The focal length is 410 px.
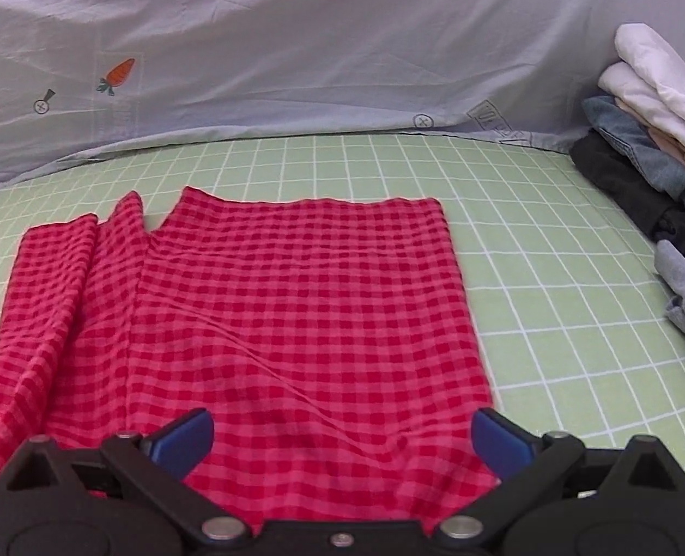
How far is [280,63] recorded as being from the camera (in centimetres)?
50.9

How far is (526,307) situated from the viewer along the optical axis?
30.4 cm

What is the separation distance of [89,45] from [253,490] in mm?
594

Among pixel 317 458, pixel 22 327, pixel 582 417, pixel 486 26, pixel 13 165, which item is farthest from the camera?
pixel 13 165

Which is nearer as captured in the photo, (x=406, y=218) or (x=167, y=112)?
(x=406, y=218)

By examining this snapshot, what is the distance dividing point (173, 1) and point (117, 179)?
0.26 meters

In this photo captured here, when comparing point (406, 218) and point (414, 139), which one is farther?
point (414, 139)

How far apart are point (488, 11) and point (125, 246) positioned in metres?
0.52

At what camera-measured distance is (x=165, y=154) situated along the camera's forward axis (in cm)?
52.4

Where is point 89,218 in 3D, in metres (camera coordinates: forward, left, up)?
(0.372, 0.271, 0.070)

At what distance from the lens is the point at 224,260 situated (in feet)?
1.10

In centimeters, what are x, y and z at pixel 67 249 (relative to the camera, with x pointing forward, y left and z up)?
(34.0, 27.5, 3.5)

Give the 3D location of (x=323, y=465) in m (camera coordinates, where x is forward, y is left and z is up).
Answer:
(0.200, 0.010, -0.099)

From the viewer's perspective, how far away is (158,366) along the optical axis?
245 mm

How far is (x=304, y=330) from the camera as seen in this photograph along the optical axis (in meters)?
0.28

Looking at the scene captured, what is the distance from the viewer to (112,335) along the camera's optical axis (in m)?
0.27

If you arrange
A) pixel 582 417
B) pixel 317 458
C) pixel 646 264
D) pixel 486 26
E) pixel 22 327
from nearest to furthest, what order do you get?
pixel 317 458 → pixel 582 417 → pixel 22 327 → pixel 646 264 → pixel 486 26

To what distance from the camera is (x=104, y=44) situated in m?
0.43

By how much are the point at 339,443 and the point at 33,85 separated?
648 mm

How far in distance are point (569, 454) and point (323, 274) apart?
261 mm

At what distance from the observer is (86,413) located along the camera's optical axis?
0.22 m

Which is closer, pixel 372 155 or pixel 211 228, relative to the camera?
pixel 211 228

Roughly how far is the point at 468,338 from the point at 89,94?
1.978ft
